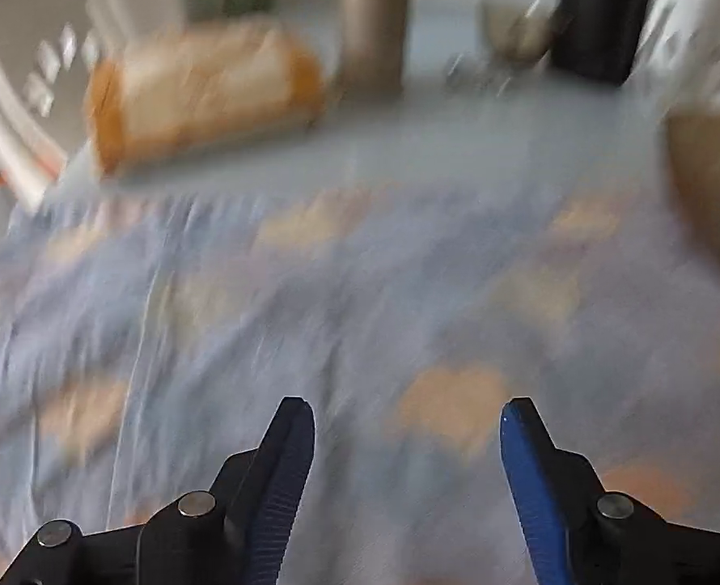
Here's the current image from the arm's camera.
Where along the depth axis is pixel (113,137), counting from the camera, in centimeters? 33 cm
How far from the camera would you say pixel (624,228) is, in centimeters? 32 cm
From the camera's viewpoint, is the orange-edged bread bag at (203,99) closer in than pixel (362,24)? Yep
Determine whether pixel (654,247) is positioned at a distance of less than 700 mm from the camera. Yep
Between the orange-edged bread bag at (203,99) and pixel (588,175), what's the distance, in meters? 0.32 m
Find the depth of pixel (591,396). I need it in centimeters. 22 cm
